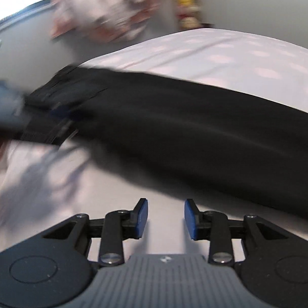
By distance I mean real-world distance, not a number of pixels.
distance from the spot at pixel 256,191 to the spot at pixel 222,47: 25.3 inches
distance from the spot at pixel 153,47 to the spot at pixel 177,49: 5.0 inches
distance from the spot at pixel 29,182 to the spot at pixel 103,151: 5.4 inches
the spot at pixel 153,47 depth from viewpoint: 27.0 inches
